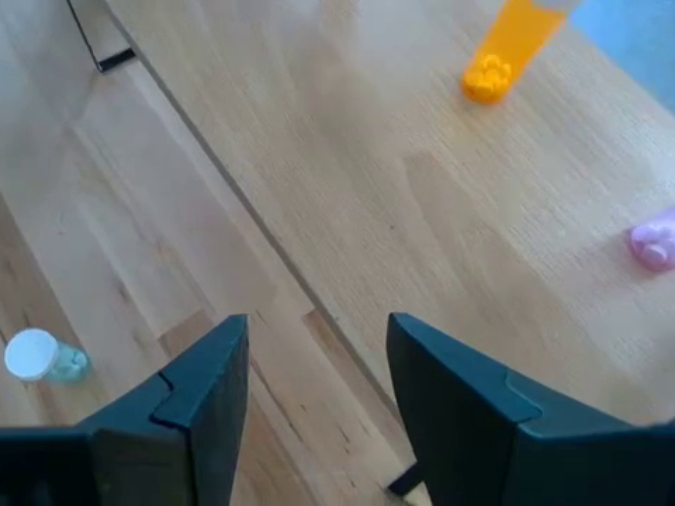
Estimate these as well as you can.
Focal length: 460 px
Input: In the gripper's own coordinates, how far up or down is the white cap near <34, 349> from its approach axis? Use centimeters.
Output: 8.2 cm down
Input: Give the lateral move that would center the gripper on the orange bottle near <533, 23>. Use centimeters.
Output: 8.4 cm right
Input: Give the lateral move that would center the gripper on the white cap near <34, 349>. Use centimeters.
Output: 14.7 cm left
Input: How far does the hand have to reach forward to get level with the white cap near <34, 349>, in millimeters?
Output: 120 mm
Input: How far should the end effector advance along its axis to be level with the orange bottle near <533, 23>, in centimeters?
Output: 9.4 cm
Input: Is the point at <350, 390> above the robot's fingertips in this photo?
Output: no
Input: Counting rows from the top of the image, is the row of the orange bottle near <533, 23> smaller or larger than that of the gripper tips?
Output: smaller
